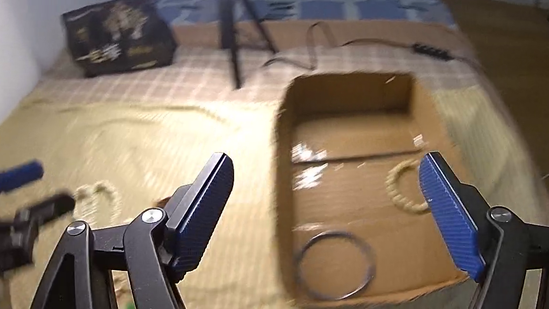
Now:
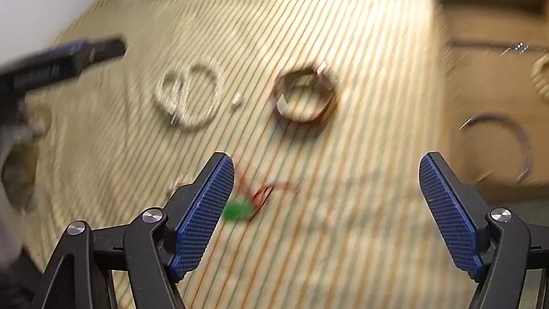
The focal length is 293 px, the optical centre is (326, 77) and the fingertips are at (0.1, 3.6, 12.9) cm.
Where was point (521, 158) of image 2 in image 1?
[366, 267]
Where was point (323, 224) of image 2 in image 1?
out of view
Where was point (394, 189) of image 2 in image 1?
[249, 296]
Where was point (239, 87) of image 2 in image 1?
[131, 208]
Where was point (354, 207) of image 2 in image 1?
out of view
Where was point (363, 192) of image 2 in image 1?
[225, 298]
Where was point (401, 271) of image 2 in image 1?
out of view
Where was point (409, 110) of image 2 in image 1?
[261, 231]
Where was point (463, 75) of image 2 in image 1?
[310, 195]
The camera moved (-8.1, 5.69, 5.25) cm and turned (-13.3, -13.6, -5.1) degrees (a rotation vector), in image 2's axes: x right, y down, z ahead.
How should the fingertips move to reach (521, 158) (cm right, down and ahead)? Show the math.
In image 1: (366, 267)
Lens distortion: too large to triangulate
Estimated depth: about 19.4 cm
Right of the camera: about 16.0 cm
Down from the camera: about 6.6 cm
Offset = (right, down, depth) - fingertips = (16.0, 6.6, 19.4) - (0.1, 3.6, 12.9) = (15.9, 3.0, 6.5) cm
Would closing now pinch that exact spot? no
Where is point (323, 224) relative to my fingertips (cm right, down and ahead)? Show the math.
In image 1: out of view, so can't triangulate
Estimated depth: about 19.4 cm
Right of the camera: about -0.2 cm
Down from the camera: about 10.6 cm
Offset = (right, down, depth) - fingertips = (-0.2, 10.6, 19.4) - (0.1, 3.6, 12.9) = (-0.3, 7.0, 6.5) cm
Would closing now pinch that exact spot? no
